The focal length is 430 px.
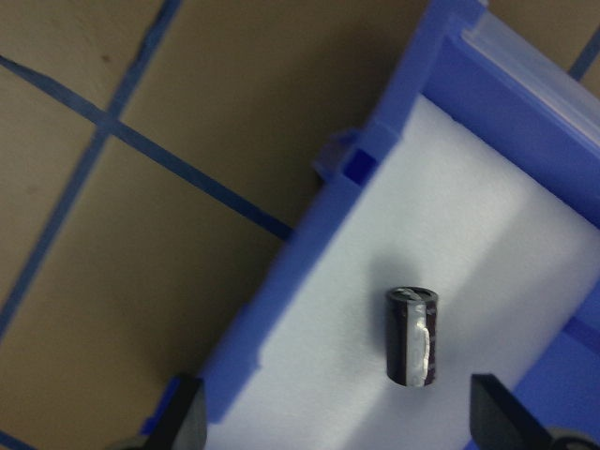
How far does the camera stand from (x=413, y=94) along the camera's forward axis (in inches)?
8.13

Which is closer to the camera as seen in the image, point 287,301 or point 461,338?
point 287,301

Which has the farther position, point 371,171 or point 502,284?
point 502,284

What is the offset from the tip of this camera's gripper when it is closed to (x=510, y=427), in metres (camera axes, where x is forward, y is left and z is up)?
(-0.043, -0.044, 0.004)

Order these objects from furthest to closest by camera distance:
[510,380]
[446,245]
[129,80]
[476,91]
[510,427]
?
[510,380]
[446,245]
[129,80]
[476,91]
[510,427]

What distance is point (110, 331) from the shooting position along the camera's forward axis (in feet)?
0.950

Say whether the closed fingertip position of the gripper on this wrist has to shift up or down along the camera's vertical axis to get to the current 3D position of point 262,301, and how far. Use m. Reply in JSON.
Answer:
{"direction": "up", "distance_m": 0.021}

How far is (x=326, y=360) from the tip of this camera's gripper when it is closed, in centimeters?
14.3

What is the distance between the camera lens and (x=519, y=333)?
29.8cm

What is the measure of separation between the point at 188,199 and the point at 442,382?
214mm

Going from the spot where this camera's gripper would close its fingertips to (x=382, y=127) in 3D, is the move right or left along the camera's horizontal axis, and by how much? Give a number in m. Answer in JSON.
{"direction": "right", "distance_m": 0.025}

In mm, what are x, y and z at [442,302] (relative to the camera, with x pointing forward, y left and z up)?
(292, -92, -54)

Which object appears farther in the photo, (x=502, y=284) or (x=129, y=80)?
(x=502, y=284)

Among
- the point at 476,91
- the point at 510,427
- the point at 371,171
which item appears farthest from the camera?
the point at 476,91

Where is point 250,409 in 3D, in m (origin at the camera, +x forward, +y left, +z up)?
(0.302, 0.038, -0.130)

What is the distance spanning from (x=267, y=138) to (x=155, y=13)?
9.7cm

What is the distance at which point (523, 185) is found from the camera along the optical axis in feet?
0.913

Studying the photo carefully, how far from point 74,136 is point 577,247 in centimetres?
33.0

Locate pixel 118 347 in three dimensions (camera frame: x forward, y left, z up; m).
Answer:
(0.292, 0.126, -0.085)

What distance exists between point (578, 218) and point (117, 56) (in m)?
0.308

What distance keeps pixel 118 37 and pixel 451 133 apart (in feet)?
0.689

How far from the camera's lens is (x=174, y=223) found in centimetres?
27.8

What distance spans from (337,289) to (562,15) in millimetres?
220

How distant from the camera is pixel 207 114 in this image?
26.5cm

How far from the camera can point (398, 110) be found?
204mm

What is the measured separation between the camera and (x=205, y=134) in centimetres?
26.8

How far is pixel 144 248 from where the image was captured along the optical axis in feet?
0.919
